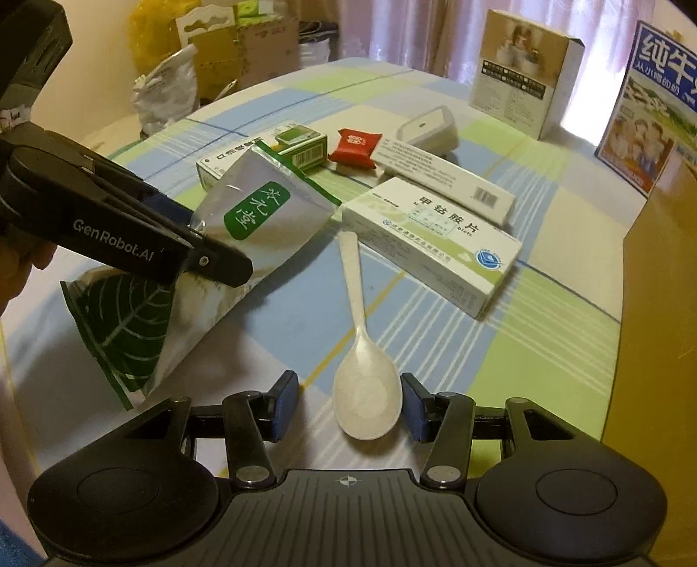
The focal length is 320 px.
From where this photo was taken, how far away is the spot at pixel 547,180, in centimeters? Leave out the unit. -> 31.1
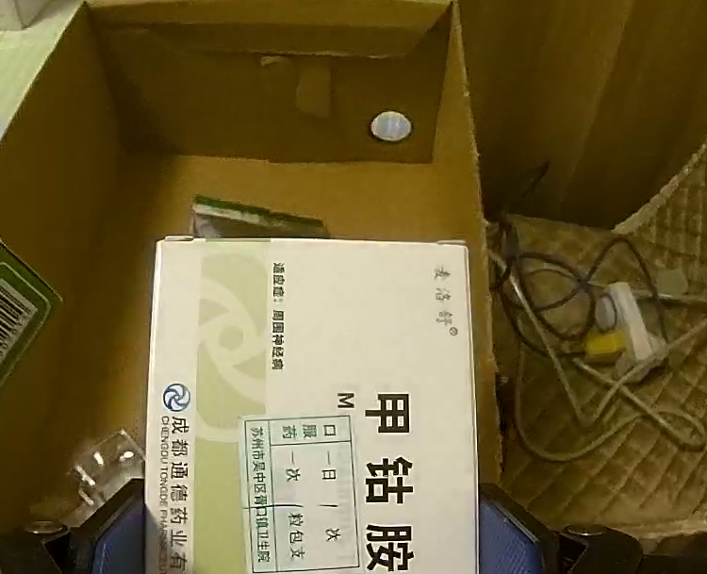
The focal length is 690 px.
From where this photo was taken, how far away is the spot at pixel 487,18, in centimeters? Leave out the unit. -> 72.6
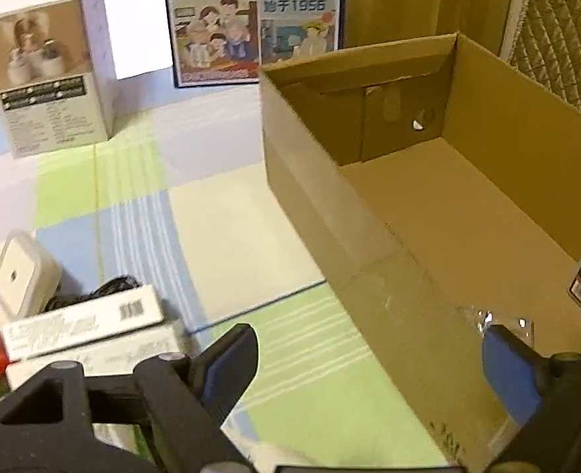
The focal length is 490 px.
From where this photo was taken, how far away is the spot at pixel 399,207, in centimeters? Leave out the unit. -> 44.9
